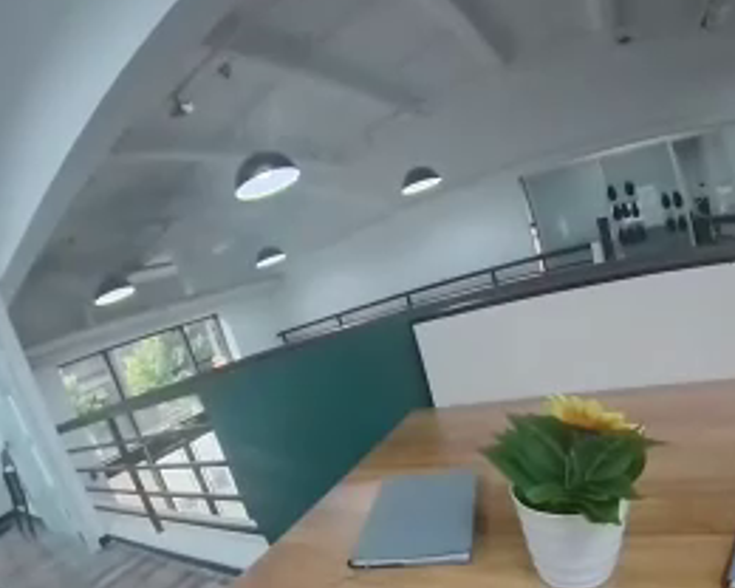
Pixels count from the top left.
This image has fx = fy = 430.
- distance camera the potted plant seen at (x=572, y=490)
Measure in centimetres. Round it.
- It's roughly 32 centimetres from the lens.
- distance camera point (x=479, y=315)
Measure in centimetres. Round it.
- It's roughly 92 centimetres from the lens.
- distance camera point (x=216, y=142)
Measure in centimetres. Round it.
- It's roughly 443 centimetres from the lens.
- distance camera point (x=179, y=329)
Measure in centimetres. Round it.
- It's roughly 504 centimetres from the lens.
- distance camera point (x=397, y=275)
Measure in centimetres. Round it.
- It's roughly 592 centimetres from the lens.
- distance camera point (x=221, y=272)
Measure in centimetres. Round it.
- It's roughly 547 centimetres from the lens.
